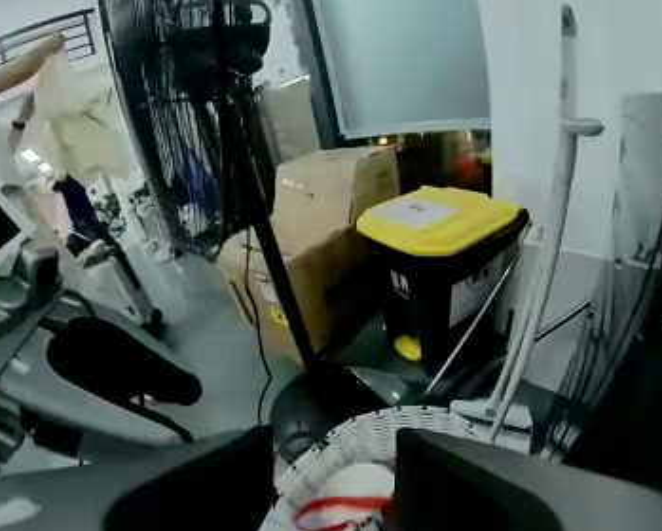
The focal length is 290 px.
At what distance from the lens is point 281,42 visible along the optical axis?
1487mm

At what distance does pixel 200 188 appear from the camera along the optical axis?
2509 mm

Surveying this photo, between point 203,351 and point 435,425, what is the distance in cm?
127.0

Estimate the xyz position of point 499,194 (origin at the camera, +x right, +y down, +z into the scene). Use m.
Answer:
(0.513, -0.225, 0.799)

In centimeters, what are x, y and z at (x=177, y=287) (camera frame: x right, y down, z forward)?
(-123.3, 16.1, 215.0)

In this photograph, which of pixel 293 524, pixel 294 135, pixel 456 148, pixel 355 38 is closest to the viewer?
pixel 293 524

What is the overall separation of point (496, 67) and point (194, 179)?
2.498 m

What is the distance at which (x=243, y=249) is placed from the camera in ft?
3.470

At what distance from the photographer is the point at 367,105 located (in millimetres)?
1385

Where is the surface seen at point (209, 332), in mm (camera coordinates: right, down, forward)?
(-678, 368, 1504)

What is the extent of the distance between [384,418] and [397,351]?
24.06 inches

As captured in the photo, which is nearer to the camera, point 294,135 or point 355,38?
point 355,38

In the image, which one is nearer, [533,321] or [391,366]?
[533,321]

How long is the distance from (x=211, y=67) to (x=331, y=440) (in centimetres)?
65.1

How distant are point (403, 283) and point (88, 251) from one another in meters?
1.542

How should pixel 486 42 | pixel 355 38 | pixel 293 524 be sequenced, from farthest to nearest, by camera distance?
pixel 355 38
pixel 486 42
pixel 293 524

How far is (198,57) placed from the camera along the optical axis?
393 millimetres

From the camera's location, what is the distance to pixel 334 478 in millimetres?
436

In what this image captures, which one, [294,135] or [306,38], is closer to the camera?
[306,38]

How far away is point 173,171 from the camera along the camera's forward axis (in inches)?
94.59

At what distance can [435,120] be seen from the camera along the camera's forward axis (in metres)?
1.189

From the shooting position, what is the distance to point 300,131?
1763mm

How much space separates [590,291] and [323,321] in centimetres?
82.8
